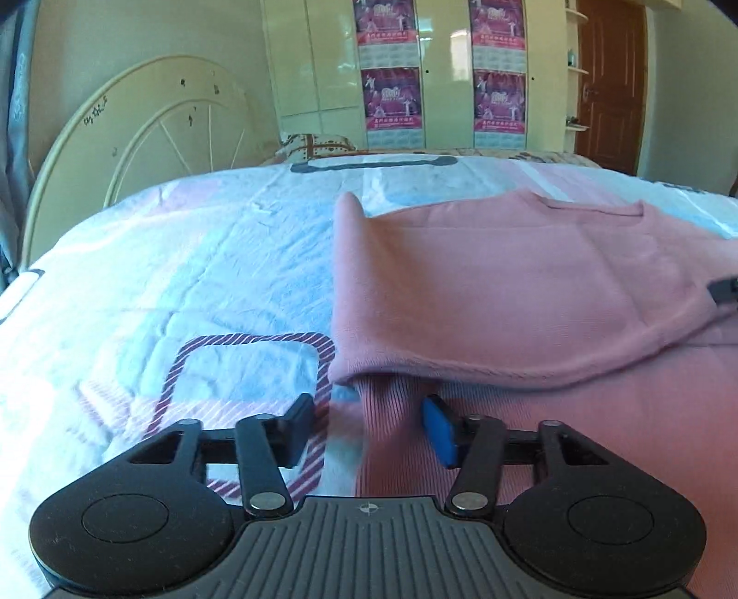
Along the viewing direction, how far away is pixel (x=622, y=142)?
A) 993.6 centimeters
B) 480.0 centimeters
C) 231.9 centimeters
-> C
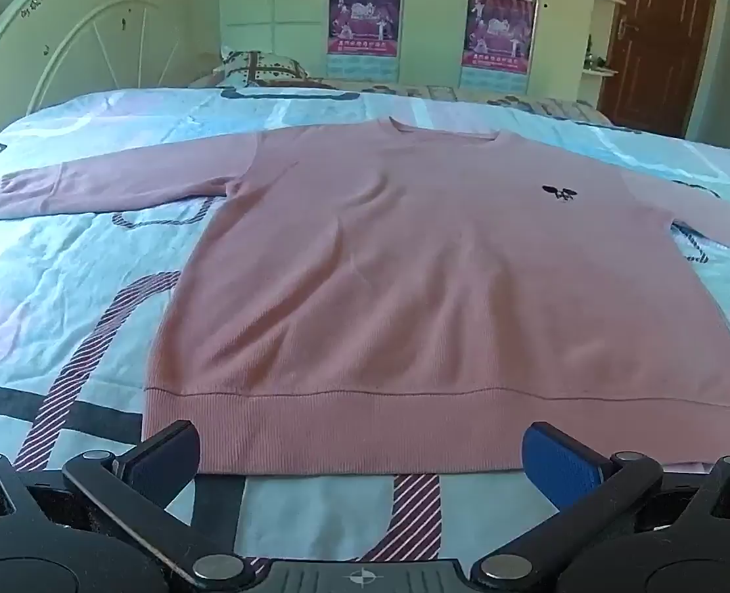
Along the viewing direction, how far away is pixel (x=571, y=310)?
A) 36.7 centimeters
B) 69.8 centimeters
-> A
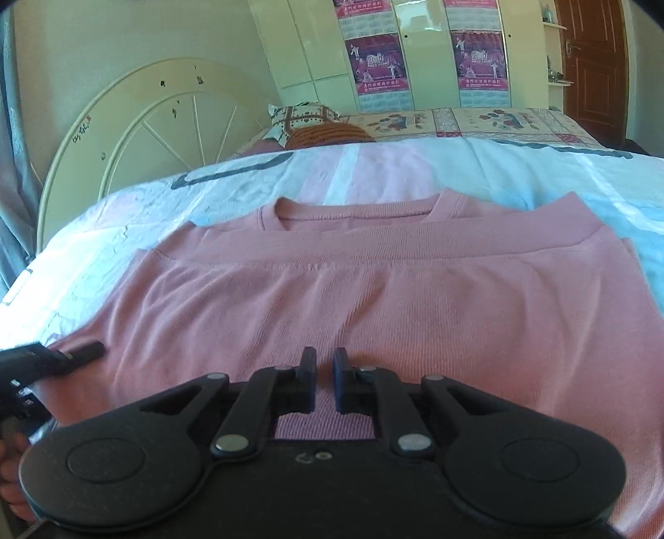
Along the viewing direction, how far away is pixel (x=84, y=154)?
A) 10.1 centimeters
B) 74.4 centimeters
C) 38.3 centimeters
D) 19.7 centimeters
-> B
